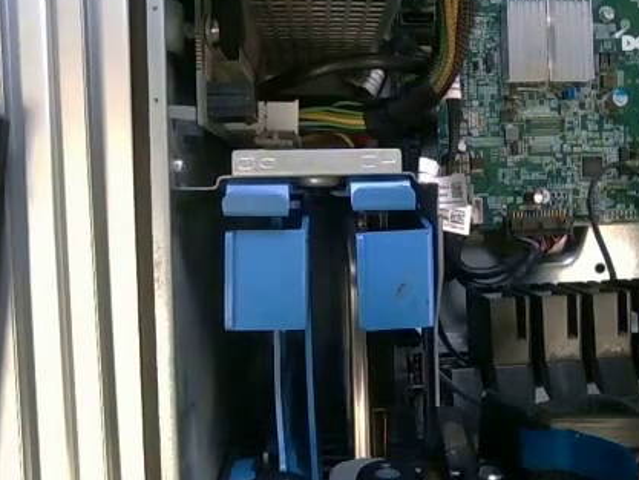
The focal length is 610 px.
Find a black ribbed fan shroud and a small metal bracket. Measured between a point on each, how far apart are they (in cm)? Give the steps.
Black ribbed fan shroud: at (593, 332), depth ≈ 22.9 cm
Small metal bracket: at (317, 163), depth ≈ 15.6 cm
Difference across the image ≈ 11.5 cm
Depth difference = 22.9 - 15.6 = 7.3 cm
Total distance = √(difference across the image² + depth difference²) = √(11.5² + 7.3²) = 13.6 cm
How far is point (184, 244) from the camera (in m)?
0.151
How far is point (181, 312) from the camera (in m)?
0.147
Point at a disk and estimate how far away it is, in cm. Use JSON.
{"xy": [396, 269], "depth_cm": 15.9}
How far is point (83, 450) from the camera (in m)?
0.304
